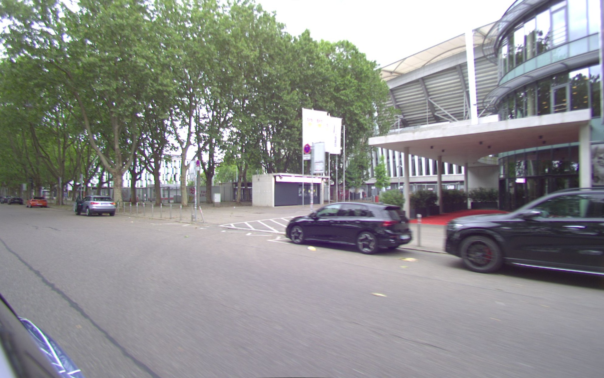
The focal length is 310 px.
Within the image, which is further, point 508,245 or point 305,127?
point 305,127

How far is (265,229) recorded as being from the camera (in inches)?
608

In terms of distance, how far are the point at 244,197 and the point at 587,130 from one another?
159 feet

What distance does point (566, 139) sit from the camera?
15.9 m

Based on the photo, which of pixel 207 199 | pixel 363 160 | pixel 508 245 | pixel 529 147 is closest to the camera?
pixel 508 245

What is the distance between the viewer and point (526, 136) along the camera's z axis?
49.9 ft

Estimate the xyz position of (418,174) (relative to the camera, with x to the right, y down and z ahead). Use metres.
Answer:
(24.97, -2.69, 64.77)

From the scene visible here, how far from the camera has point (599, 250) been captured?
5459mm

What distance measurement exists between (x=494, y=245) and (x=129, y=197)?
52.9 metres

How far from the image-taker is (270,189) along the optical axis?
3391 centimetres

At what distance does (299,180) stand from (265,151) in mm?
5581

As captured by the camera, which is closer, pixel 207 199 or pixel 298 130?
pixel 298 130

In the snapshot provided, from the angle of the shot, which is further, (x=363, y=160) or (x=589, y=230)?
(x=363, y=160)

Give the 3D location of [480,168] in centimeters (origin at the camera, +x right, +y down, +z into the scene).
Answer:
(1844, -191, 3164)

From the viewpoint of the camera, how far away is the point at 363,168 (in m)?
54.2

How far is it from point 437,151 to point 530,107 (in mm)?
7499

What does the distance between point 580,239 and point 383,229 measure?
3.95m

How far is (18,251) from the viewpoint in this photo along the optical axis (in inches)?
337

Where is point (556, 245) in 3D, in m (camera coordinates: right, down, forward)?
(4.82, 1.04, 5.83)

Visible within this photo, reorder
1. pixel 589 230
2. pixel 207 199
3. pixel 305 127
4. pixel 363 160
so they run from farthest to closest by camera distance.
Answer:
pixel 363 160 > pixel 207 199 > pixel 305 127 > pixel 589 230

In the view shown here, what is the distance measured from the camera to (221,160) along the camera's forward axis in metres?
53.9

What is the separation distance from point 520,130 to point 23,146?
72.4 metres

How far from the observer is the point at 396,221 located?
27.8ft
